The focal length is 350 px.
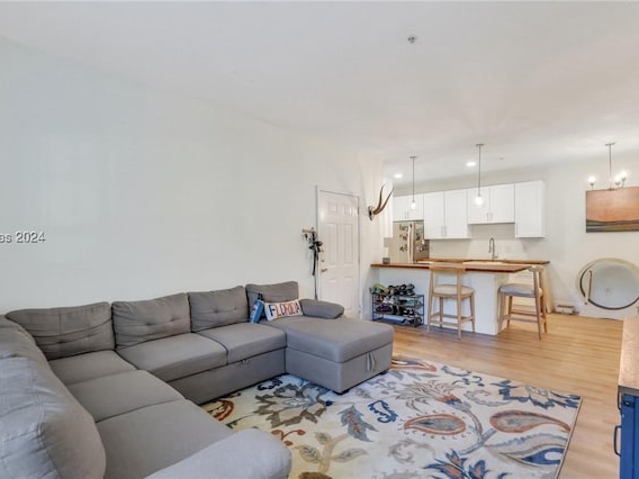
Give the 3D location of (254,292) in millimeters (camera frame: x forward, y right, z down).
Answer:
(3615, -670, 555)

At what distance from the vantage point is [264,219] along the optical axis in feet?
13.1

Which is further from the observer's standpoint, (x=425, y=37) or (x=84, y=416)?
(x=425, y=37)

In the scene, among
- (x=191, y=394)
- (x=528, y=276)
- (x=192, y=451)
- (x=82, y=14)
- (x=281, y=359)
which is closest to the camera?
(x=192, y=451)

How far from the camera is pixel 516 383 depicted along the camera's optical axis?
305cm

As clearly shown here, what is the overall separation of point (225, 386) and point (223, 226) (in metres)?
1.56

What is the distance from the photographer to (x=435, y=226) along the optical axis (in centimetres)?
712

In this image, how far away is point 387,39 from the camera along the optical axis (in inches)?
92.9

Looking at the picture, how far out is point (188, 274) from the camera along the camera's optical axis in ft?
10.9

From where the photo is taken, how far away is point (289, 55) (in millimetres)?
2552

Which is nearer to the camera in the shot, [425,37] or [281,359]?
[425,37]

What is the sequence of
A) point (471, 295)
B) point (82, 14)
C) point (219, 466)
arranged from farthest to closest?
point (471, 295) → point (82, 14) → point (219, 466)

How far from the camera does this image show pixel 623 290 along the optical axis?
560cm

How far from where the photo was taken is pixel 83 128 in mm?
2682

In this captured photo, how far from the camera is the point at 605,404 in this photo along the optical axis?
2.67 metres

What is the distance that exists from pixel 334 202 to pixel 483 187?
341cm

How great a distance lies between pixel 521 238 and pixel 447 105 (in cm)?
414

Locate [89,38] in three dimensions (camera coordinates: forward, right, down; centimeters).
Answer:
(235, -155, -136)

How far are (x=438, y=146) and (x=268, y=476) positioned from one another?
468cm

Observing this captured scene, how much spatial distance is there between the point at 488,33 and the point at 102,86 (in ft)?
9.47

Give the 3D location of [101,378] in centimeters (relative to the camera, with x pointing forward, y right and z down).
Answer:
(204, -128, 82)

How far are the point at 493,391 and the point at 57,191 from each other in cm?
375

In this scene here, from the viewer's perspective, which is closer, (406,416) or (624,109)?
(406,416)
